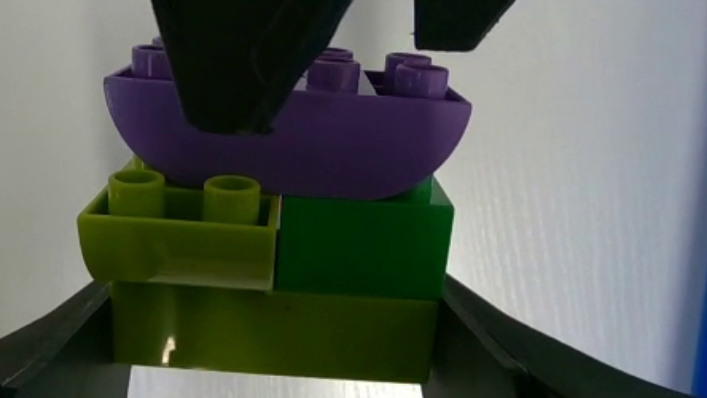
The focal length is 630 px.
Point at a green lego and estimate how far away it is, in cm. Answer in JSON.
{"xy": [169, 327], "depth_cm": 11.9}
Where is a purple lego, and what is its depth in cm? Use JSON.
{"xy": [367, 145], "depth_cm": 10.7}
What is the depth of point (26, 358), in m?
0.091
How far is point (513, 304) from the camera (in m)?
0.274
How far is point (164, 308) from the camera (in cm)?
11.8
